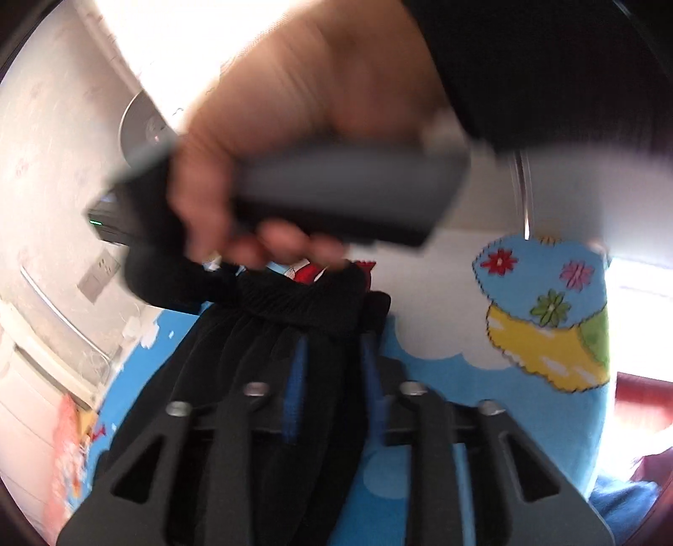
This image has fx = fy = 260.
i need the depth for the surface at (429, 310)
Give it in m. 0.15 m
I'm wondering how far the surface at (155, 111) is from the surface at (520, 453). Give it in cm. 81 cm
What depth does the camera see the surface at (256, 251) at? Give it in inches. 4 in
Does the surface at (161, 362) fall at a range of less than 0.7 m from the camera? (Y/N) Y
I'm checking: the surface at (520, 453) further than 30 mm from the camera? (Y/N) Y
